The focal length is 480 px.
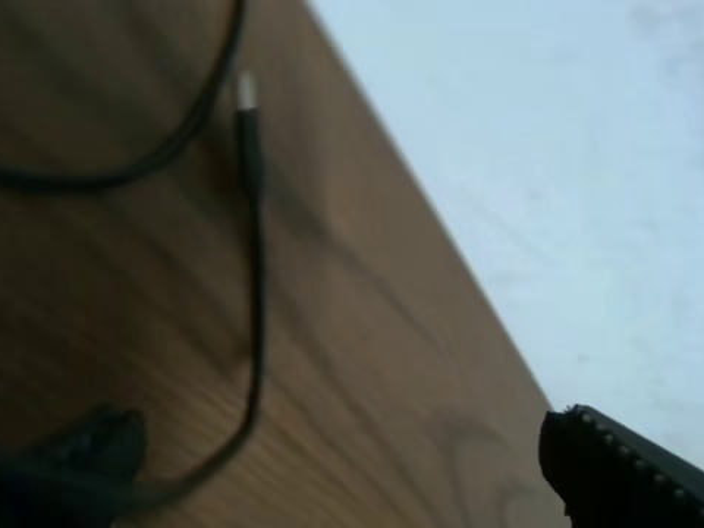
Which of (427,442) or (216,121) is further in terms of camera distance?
(427,442)

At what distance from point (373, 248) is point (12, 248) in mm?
163

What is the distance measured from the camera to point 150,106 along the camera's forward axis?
168mm

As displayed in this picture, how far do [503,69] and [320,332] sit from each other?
0.14m

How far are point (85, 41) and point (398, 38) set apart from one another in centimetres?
13.5

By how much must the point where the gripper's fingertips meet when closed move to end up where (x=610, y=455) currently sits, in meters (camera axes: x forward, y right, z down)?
(-0.017, 0.045, -0.002)

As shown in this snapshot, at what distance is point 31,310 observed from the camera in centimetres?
13.5

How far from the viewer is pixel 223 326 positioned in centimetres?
18.2

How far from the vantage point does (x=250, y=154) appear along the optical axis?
0.647 ft

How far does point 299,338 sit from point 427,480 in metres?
0.13

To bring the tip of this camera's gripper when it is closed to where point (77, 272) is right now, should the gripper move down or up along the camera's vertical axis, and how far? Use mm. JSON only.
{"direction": "up", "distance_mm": 31}

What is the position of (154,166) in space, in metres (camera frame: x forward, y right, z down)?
(0.167, -0.070, -0.034)

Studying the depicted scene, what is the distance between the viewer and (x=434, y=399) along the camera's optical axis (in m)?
0.29

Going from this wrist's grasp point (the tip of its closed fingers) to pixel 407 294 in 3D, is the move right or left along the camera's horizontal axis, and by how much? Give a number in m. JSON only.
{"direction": "right", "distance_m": 0.034}

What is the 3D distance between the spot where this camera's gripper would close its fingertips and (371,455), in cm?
15.8

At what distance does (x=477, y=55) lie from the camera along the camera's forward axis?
8.48 inches

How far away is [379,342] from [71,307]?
0.15 meters

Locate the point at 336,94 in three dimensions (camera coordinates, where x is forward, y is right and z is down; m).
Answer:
(0.242, -0.008, -0.086)

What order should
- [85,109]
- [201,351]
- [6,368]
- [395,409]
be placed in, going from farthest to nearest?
1. [395,409]
2. [201,351]
3. [85,109]
4. [6,368]

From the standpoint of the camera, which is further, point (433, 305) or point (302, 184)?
point (433, 305)

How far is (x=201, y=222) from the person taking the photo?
179 millimetres

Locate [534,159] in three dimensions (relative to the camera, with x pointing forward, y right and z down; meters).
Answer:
(0.242, 0.092, -0.053)

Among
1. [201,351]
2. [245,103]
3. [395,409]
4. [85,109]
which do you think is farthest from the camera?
[395,409]

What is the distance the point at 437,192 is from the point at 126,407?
0.20 meters

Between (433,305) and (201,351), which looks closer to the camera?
(201,351)

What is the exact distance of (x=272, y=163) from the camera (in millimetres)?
207

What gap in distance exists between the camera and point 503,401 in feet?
1.17
